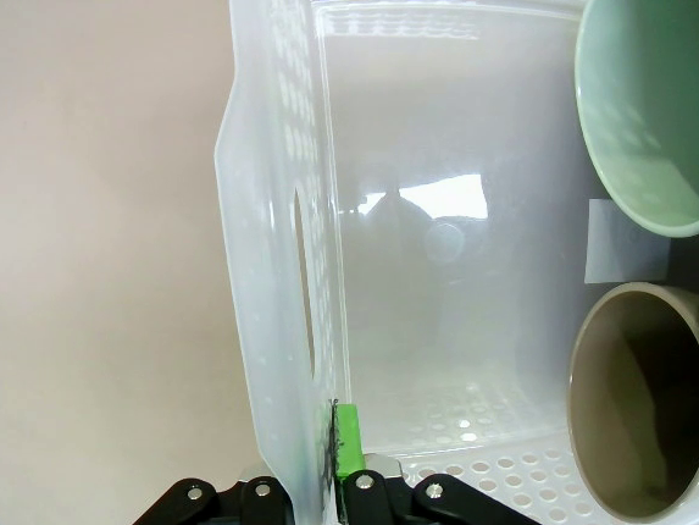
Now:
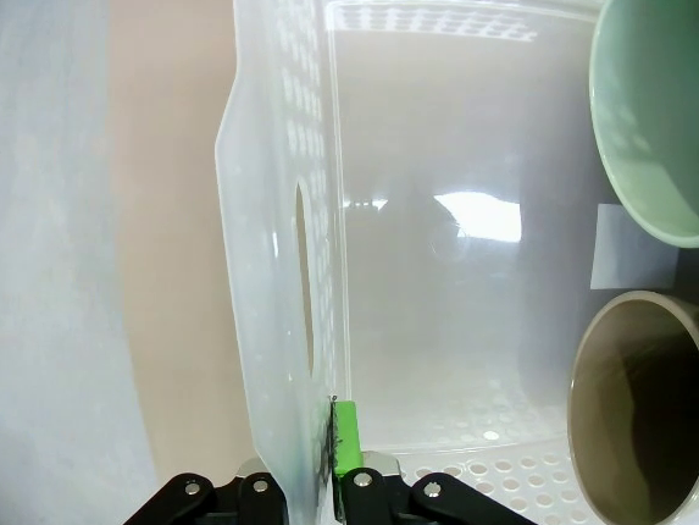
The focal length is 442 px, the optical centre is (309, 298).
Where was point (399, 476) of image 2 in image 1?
on the gripper
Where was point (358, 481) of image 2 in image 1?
on the gripper
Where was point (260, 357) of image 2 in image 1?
moved
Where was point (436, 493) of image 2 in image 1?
on the gripper
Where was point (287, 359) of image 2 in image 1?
moved
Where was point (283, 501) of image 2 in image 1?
on the gripper
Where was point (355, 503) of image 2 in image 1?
on the gripper
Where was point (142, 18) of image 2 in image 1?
out of view
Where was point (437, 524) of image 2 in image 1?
on the gripper
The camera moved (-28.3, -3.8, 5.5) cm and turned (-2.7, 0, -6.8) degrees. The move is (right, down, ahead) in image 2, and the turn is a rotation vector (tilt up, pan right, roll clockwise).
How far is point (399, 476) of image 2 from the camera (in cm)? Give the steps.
In image 1: it moves with the camera, so can't triangulate
Depth by eye ≈ 10.7 cm
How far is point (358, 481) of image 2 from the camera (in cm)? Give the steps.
In image 1: it moves with the camera, so can't triangulate
Depth by eye ≈ 10.2 cm
